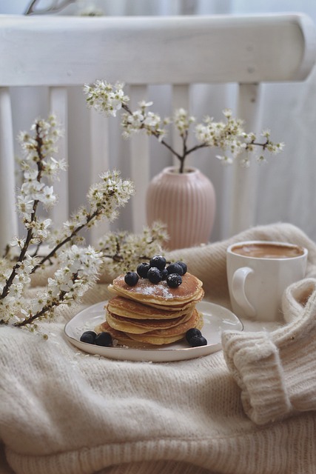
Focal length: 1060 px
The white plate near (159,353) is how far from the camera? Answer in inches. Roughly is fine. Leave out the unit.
39
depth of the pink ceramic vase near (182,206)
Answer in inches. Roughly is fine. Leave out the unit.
53
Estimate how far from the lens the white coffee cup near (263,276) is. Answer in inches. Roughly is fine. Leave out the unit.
45
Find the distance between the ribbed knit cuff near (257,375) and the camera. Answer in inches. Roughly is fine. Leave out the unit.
36
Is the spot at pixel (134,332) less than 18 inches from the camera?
nope
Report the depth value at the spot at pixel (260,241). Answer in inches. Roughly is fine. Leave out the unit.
49
